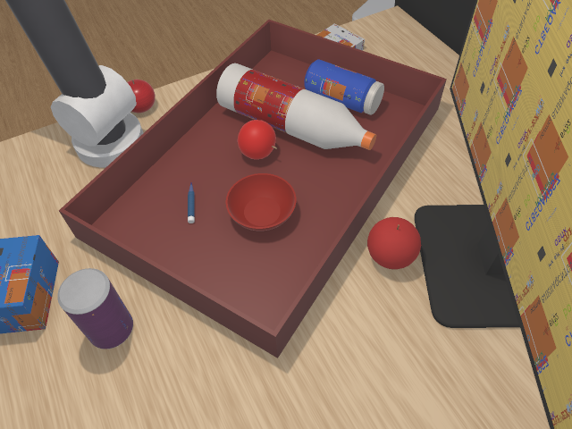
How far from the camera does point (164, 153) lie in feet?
3.117

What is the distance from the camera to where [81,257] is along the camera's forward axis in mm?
819

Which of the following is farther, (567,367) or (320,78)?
(320,78)

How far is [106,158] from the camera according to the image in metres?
0.915

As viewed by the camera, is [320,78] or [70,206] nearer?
[70,206]

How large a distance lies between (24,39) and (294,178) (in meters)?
2.281

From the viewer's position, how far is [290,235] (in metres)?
0.832

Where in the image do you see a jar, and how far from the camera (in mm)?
(344, 87), 964 mm

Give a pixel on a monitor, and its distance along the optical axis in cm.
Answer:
(517, 190), 63.5 cm

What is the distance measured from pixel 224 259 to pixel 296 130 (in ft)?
0.902

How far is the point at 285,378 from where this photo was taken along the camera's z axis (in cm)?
69.3

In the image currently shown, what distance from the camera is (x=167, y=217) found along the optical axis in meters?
0.860

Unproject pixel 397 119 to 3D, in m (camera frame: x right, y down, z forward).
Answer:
(0.219, -0.187, 0.991)

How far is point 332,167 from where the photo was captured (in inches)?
36.19

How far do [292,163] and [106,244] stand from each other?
0.355m

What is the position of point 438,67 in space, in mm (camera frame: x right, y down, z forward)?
(329, -317, 1089)

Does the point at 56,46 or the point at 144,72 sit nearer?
the point at 56,46

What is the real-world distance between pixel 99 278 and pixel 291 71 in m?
0.636

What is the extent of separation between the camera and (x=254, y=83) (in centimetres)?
93.3
